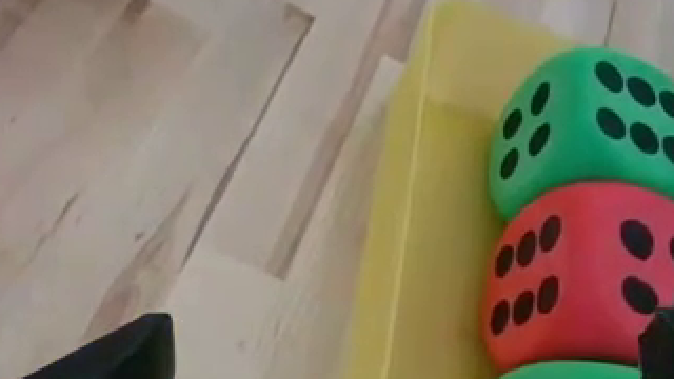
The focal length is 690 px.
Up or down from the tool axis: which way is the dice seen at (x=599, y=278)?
Down
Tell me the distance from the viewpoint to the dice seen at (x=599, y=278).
0.271 meters
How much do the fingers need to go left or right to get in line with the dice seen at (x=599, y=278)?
Right by 0.092 meters
